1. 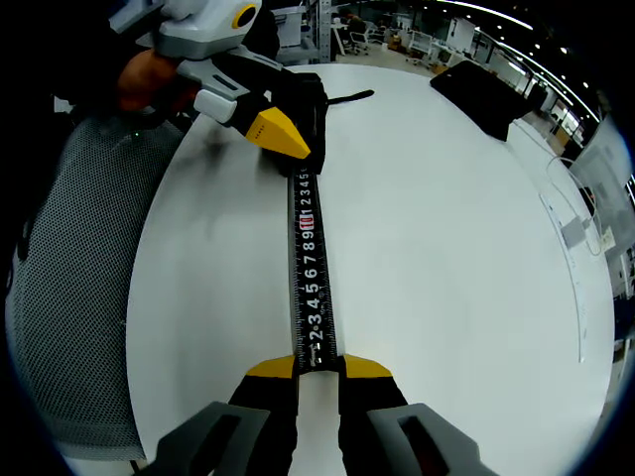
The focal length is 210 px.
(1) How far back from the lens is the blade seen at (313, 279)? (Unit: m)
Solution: 0.125 metres
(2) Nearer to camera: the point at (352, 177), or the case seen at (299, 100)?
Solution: the case seen at (299, 100)
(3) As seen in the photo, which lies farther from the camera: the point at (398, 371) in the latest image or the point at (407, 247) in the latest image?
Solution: the point at (407, 247) in the latest image
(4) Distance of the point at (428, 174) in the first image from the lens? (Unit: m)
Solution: 0.186 metres
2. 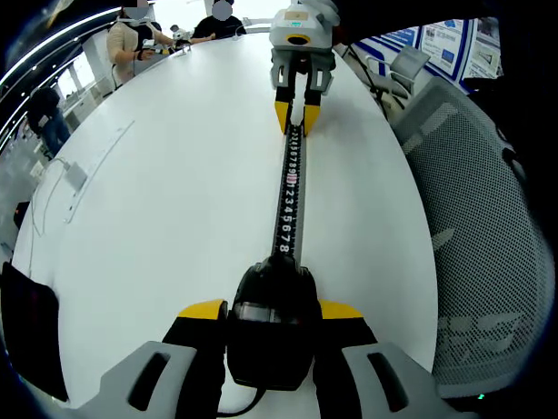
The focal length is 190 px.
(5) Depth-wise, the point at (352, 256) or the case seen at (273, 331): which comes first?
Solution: the case seen at (273, 331)
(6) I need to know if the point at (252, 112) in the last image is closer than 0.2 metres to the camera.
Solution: no
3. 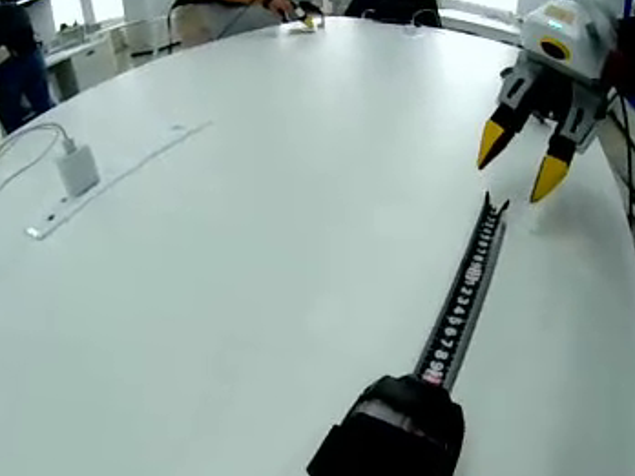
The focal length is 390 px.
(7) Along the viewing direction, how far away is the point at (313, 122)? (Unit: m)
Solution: 0.538 metres
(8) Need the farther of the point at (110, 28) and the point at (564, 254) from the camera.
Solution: the point at (110, 28)
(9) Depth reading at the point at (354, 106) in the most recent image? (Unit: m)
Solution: 0.595 metres
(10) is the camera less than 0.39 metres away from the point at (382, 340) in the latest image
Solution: yes
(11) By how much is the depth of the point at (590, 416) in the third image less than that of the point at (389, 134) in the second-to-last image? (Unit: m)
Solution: 0.094 metres
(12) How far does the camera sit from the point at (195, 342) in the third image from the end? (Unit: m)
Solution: 0.127 metres
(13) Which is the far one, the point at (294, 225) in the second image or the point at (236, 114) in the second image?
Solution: the point at (236, 114) in the second image
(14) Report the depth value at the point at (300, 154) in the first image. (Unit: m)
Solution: 0.143 metres
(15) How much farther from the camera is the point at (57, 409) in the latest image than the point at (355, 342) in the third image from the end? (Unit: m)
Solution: 0.073 metres
